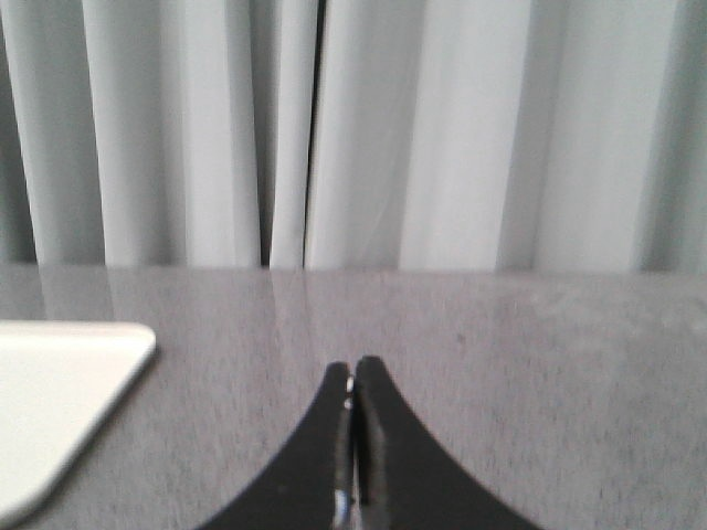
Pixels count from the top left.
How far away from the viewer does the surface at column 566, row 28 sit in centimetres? The depth is 62 cm.
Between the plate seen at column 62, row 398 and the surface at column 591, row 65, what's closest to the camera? The plate seen at column 62, row 398 is the nearer one.
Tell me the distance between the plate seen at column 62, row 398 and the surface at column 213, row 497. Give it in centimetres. That's roughly 15 cm.
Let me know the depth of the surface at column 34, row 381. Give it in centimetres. Somewhere near 40 cm.
